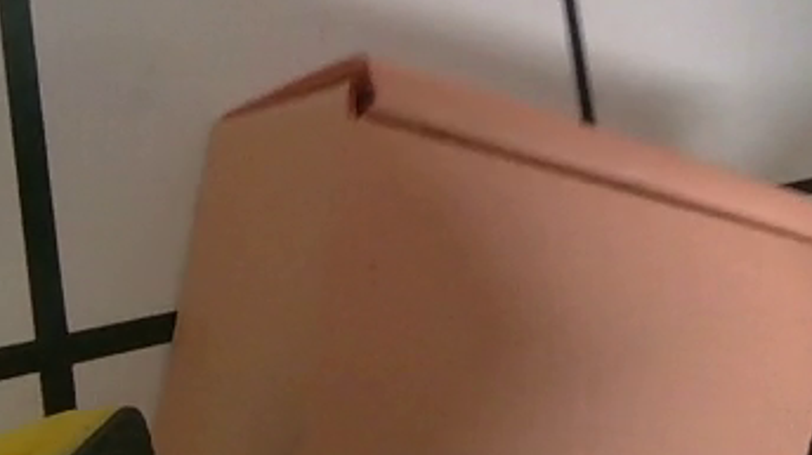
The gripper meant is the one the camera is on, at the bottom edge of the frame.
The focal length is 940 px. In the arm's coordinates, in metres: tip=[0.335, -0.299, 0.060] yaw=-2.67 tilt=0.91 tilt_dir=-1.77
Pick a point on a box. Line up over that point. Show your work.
Box: pixel (511, 361)
Spot straight below the gripper: (425, 443)
Error right in the picture ≈ 0.011 m
Error up in the picture ≈ 0.009 m
Picture right, in the arm's axes = (cos(yaw), sin(yaw)) = (cos(-2.67), sin(-2.67)) = (-0.891, -0.454)
Picture up, in the arm's axes = (-sin(yaw), cos(yaw)) = (0.454, -0.891)
Move = error right × picture right + error up × picture up = 0.011 × (-0.891, -0.454) + 0.009 × (0.454, -0.891) = (-0.006, -0.013) m
Target = tip + move = (0.335, -0.299) + (-0.006, -0.013) = (0.329, -0.312) m
Length of the move = √((-0.006)² + (-0.013)²) = 0.014 m
Lined up before moving (within 0.02 m)? 0.014 < 0.02, so yes
